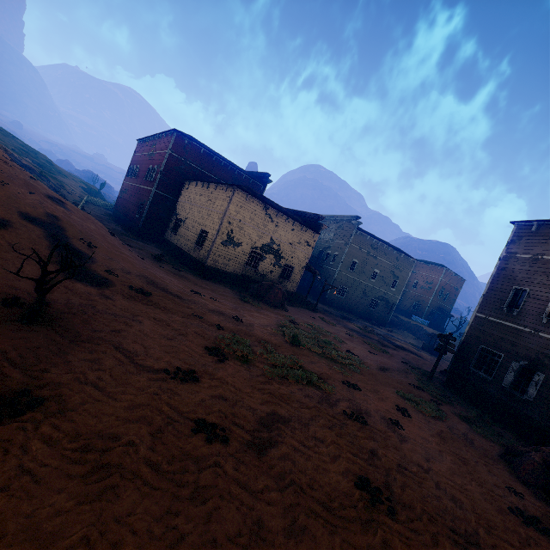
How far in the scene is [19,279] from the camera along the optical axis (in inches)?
311

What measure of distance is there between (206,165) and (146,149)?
33.2ft

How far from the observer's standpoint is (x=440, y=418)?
11.0 meters

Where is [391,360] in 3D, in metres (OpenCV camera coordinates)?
(7.95, 5.83, 18.77)

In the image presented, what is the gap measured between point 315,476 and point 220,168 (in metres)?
30.5

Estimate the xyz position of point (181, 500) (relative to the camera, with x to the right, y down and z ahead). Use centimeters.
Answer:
(-126, 304, 370)

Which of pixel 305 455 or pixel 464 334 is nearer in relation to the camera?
pixel 305 455

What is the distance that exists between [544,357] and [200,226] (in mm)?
22453

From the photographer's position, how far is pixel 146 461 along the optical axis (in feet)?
13.3

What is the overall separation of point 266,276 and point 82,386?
19455 millimetres

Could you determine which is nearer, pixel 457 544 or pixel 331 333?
pixel 457 544

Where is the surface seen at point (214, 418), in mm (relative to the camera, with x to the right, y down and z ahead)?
(-1228, 2900, 5574)

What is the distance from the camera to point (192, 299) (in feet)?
43.4

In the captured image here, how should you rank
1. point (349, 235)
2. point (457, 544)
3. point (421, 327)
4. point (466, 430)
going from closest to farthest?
point (457, 544) < point (466, 430) < point (349, 235) < point (421, 327)

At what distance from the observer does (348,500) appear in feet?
16.1

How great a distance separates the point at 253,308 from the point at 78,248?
957cm

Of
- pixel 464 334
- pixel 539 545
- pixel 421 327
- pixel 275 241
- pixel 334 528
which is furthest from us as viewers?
pixel 421 327

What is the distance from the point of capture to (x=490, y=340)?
51.8 ft

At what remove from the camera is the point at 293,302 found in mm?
26000

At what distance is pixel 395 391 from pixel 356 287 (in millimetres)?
27885

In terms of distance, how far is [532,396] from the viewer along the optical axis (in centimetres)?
1298

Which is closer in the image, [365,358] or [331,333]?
[365,358]

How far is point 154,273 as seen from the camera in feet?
46.9
